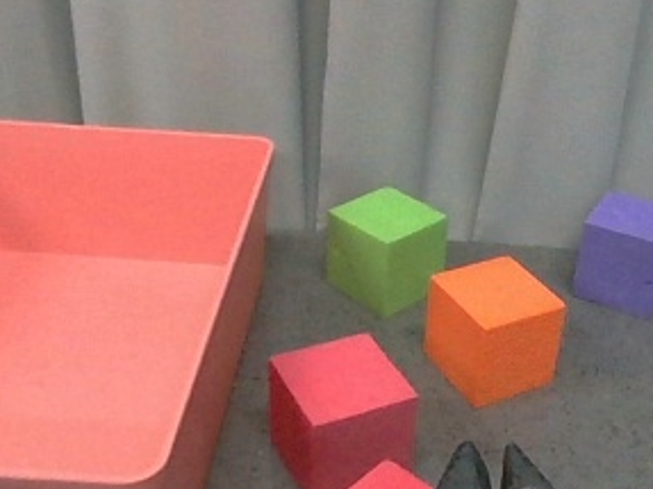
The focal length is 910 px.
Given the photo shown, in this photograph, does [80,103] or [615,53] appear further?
[80,103]

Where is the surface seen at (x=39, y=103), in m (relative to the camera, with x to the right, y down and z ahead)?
(-0.215, -0.105, 0.711)

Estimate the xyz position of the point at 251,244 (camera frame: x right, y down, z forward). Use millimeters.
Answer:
(-45, 1, 559)

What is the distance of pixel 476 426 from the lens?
52.7cm

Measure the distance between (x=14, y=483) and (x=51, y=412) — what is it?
190mm

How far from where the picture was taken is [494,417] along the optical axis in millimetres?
534

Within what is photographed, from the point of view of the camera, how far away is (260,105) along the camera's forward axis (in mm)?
681

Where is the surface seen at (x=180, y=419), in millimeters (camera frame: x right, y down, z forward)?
(-59, 72, 375)

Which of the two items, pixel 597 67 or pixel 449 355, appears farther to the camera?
pixel 597 67

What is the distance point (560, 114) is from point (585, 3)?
81 millimetres

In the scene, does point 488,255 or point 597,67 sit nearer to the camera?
point 597,67

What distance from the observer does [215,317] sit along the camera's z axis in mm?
440

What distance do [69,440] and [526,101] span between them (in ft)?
1.241

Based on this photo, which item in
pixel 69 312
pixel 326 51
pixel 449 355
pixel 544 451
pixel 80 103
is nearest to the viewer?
pixel 544 451

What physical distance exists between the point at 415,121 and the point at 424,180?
59 mm

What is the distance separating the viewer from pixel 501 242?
720 mm

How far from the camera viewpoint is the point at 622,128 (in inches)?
26.52

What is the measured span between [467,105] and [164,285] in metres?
0.257

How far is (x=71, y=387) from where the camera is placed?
0.549m

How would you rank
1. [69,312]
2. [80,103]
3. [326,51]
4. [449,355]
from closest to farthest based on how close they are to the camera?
[449,355]
[69,312]
[326,51]
[80,103]

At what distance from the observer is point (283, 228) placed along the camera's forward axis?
0.732 metres

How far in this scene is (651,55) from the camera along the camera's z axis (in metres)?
0.642

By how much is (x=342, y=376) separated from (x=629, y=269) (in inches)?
10.17
